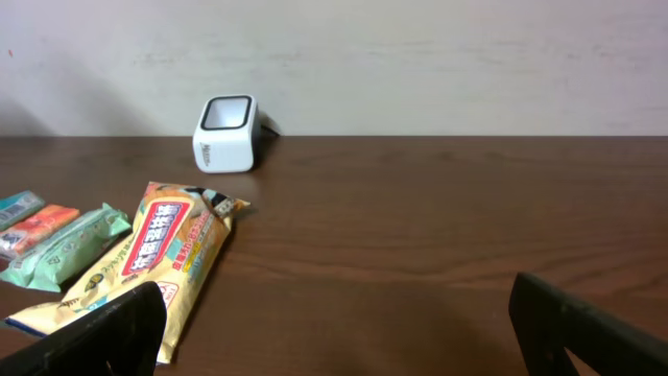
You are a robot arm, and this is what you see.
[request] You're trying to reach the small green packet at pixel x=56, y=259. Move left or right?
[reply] left
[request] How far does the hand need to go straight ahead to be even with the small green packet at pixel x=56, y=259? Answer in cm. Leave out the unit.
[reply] 18.8
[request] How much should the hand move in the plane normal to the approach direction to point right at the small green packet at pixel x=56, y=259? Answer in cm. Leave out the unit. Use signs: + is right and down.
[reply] -26.2, 12.5
